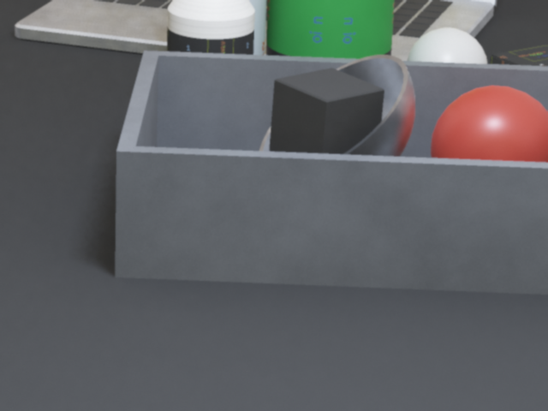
distance from camera to the block at (323,112) ... 1.3 m
distance from camera to the surface at (116,85) ... 1.7 m
the surface at (519,58)–the surface at (539,214) distance ... 0.4 m
viewer distance to the surface at (539,214) ... 1.3 m
Distance (the surface at (464,38), the block at (323,112)) ... 0.3 m
